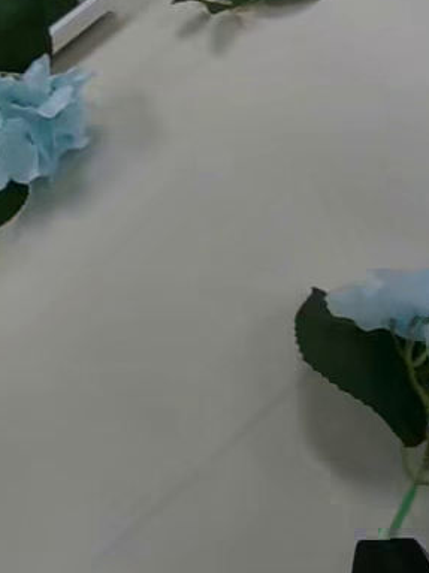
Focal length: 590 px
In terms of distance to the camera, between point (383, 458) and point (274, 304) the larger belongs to point (274, 304).
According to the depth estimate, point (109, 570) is 34.4 centimetres from the camera.
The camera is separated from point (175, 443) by 37.4 centimetres.
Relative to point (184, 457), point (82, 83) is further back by 15.3 centimetres.
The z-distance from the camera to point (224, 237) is 45.0 centimetres.
